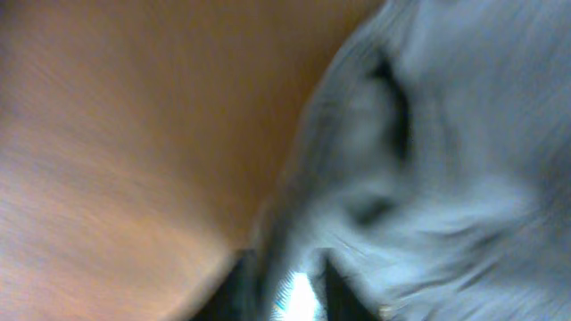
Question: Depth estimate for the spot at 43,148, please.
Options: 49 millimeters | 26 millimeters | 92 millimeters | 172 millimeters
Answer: 172 millimeters

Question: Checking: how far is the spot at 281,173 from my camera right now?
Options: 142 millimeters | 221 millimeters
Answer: 221 millimeters

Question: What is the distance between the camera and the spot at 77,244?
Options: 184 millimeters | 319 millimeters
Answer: 184 millimeters

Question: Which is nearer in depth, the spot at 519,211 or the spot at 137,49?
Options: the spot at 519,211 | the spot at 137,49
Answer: the spot at 137,49

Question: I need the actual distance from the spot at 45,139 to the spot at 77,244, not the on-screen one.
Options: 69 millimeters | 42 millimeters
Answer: 69 millimeters

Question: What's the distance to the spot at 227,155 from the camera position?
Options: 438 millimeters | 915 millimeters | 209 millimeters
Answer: 209 millimeters

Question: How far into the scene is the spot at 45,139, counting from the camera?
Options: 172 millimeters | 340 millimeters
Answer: 172 millimeters

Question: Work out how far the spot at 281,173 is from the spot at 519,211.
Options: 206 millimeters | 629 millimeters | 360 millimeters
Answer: 206 millimeters

